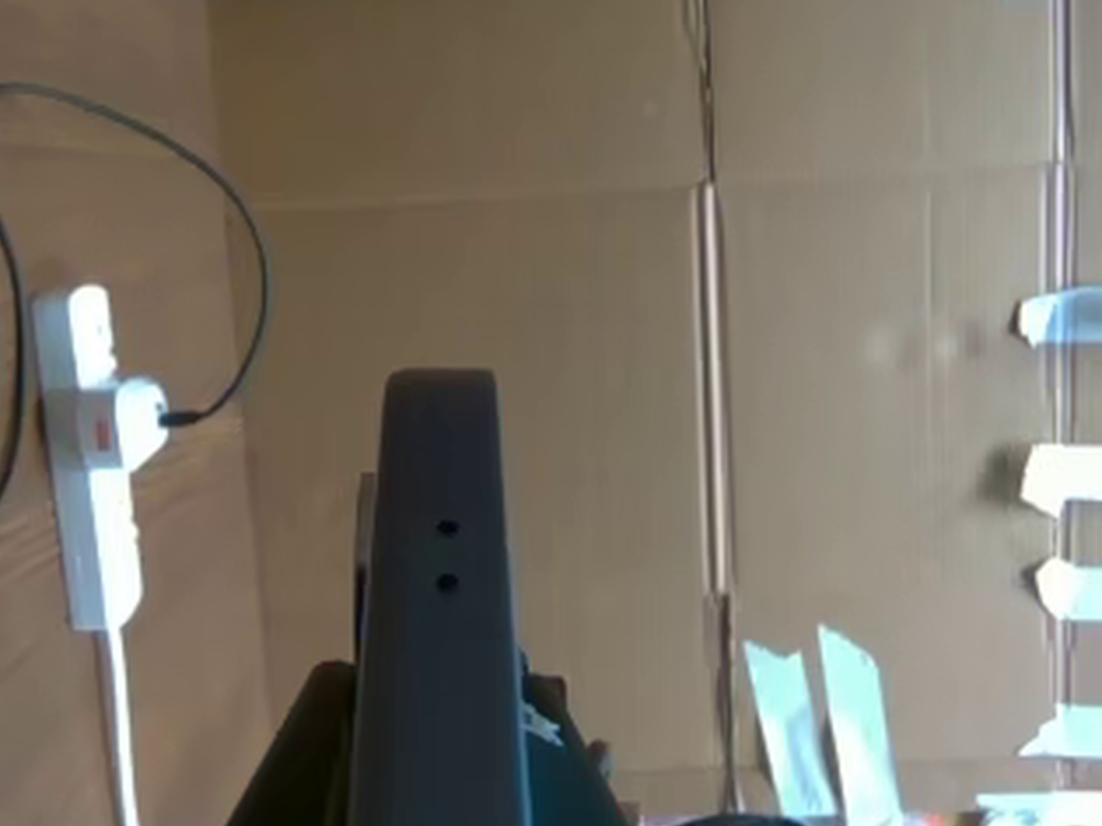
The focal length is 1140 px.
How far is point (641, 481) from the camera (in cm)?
103.1
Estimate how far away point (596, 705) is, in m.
1.061
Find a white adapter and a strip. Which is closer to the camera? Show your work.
White adapter: at (103, 411), depth ≈ 64.6 cm
Strip: at (1072, 474), depth ≈ 100.4 cm
Depths: 64.6 < 100.4
Closer: white adapter
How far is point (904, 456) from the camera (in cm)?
101.2
